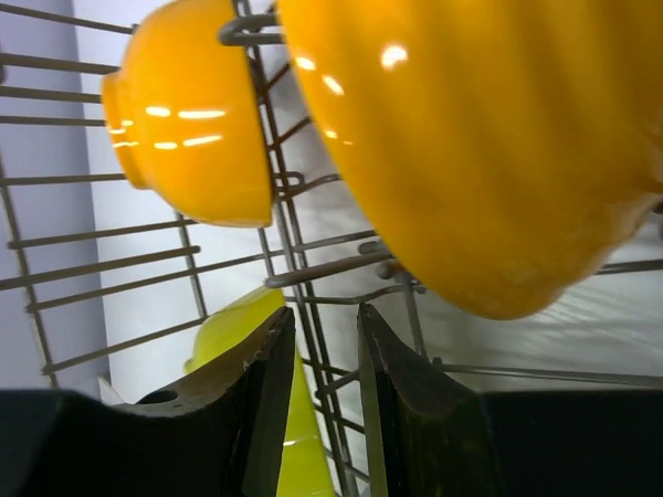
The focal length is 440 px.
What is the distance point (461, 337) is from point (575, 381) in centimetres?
5.4

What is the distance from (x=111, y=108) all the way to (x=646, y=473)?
202 mm

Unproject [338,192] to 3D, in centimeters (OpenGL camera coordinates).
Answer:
(0.5, 3.4, -27.1)

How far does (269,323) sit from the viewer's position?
0.124 meters

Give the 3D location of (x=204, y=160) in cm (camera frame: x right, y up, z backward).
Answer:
(-4.9, 3.4, -17.0)

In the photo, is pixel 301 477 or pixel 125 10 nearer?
pixel 301 477

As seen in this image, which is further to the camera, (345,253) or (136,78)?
(345,253)

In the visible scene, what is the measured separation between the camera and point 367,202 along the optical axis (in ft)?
0.224

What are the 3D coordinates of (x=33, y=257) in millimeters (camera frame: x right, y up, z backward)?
(-425, -14, -626)

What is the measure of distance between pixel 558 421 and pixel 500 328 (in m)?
0.173

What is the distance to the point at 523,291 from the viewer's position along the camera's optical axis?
0.082m

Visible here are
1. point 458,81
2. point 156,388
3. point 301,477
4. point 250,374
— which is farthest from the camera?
point 156,388

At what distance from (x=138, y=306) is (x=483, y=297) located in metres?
0.558

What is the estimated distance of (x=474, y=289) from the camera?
7.9cm

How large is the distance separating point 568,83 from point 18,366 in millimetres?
799

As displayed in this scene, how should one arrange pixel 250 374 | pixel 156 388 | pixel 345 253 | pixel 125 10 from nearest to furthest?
1. pixel 250 374
2. pixel 345 253
3. pixel 125 10
4. pixel 156 388

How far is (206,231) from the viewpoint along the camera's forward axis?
40.4 cm

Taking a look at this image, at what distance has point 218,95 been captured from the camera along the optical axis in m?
0.160

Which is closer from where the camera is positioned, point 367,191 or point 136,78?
point 367,191

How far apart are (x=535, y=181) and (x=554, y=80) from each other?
0.015m

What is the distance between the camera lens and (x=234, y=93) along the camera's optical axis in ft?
0.525

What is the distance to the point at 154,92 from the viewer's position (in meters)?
0.166

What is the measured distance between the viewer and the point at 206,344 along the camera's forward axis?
19.2 cm
